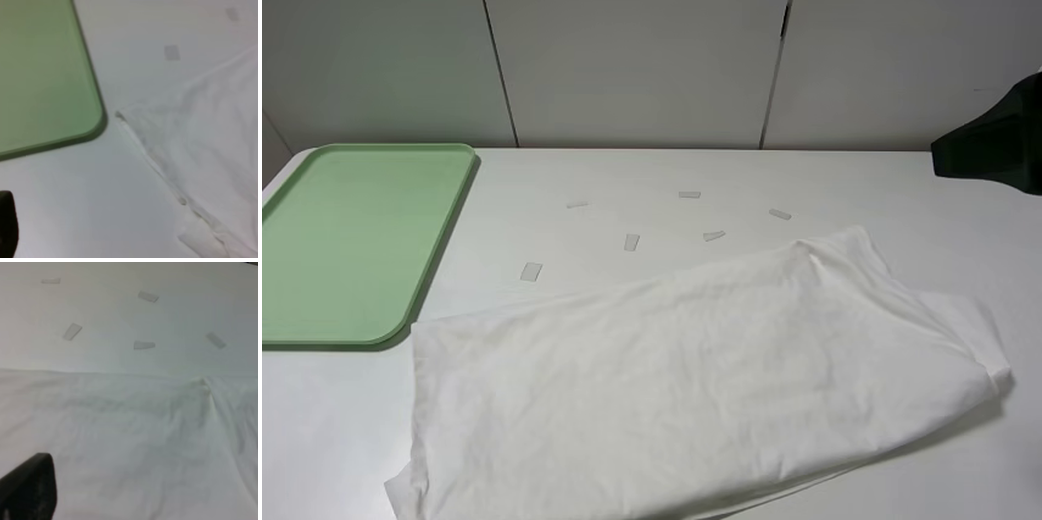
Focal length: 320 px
### What's the fingertip-to-target distance if the target is the shirt at (157, 439)?
28.8 cm

